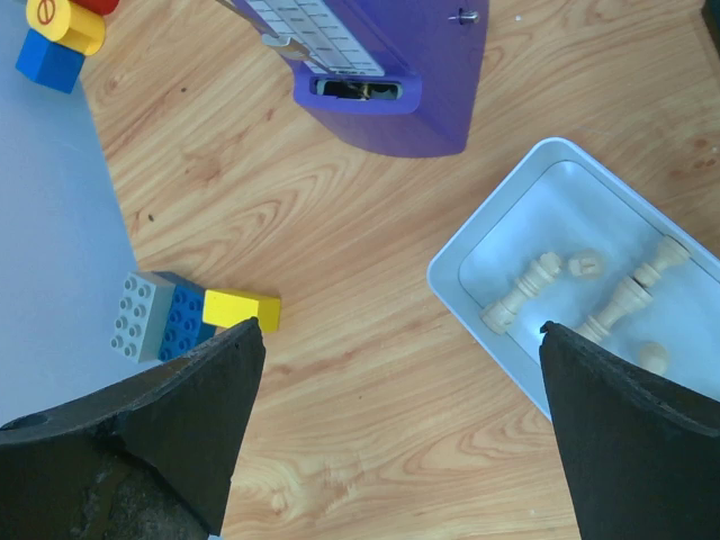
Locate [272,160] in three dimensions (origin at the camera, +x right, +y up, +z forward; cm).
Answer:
(-6.4, 8.2, 37.1)

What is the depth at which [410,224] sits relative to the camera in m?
0.317

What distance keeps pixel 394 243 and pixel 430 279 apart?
0.082 meters

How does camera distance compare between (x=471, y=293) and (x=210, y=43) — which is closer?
(x=471, y=293)

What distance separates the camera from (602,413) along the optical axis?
0.324 feet

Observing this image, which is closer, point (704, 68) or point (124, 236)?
point (704, 68)

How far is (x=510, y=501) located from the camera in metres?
0.285

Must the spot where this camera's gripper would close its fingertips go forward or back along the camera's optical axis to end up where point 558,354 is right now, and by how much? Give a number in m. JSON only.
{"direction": "back", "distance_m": 0.021}

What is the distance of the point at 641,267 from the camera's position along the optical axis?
23.8cm

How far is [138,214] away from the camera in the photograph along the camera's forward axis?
441 millimetres

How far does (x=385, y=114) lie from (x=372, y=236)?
0.097 meters

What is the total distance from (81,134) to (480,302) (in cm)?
44.2

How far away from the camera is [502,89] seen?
28.8 cm

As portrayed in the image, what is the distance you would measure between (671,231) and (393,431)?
0.687ft

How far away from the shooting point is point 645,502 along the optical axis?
81 millimetres

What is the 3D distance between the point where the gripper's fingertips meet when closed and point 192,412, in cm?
6.7

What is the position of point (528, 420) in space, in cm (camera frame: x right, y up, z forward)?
(10.0, -8.9, 28.0)

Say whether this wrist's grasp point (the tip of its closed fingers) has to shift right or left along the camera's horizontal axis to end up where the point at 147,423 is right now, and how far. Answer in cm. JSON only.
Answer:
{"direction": "left", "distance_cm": 4.8}

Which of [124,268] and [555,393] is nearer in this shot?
[555,393]

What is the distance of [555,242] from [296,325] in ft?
0.624

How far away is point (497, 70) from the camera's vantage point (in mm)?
289

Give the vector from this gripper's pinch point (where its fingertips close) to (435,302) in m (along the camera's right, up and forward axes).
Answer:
(0.036, -0.002, 0.160)

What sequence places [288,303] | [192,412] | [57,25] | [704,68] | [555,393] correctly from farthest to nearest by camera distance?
[57,25] → [288,303] → [704,68] → [555,393] → [192,412]

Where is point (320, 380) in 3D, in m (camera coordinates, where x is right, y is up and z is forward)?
(-0.027, -0.079, 0.351)

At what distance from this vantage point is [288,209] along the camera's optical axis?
0.364 metres

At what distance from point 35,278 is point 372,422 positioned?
0.973ft

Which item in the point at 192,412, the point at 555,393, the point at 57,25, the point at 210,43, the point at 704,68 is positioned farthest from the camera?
the point at 57,25
